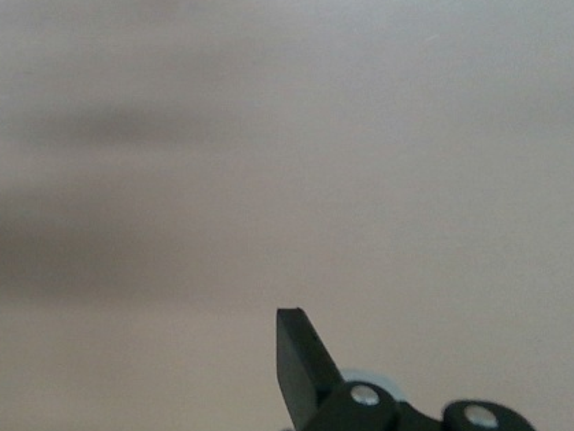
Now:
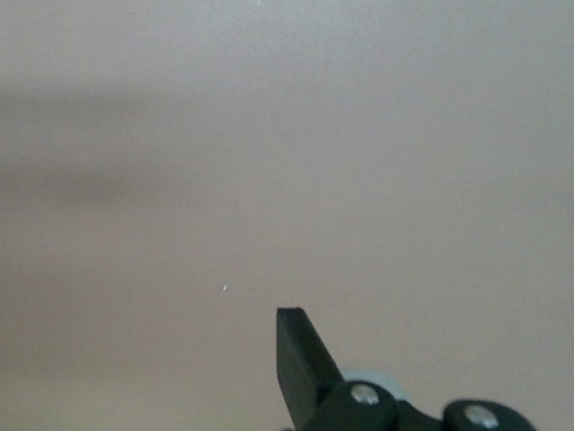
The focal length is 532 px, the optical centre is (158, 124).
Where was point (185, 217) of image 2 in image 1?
[327, 306]
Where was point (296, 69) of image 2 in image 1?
[481, 125]
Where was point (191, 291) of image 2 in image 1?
hidden
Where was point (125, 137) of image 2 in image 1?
[248, 216]
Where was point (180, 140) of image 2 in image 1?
[319, 218]
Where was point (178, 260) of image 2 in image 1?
hidden
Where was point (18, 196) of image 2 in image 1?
[122, 282]
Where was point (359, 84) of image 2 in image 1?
out of view
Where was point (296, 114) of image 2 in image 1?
[479, 183]
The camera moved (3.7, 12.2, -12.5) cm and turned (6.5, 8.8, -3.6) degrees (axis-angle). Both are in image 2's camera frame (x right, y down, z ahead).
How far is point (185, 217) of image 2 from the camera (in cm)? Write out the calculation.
In image 1: (327, 306)
Lens distortion: small
With the camera's turn undone = (327, 306) rotated by (-6.5, -8.8, 3.6) degrees = (233, 377)
Shift in y = 377 - 217 = 160 px
Pixels from centre = 377 - 124 = 253 px
Depth = (focal length * move down - pixels from centre * move ahead) / shift = (532 * 12.2 - 253 * (-12.5)) / 160 = (6490.4 - (-3162.5)) / 160 = 9652.9 / 160 = 60.3 cm
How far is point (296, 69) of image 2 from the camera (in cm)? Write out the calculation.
In image 1: (481, 125)
Lens distortion: small
With the camera's turn undone = (481, 125) rotated by (-6.5, -8.8, 3.6) degrees = (378, 200)
Shift in y = 200 - 69 = 131 px
Pixels from centre = 200 - 124 = 76 px
Depth = (focal length * move down - pixels from centre * move ahead) / shift = (532 * 12.2 - 76 * (-12.5)) / 131 = (6490.4 - (-950)) / 131 = 7440.4 / 131 = 56.8 cm
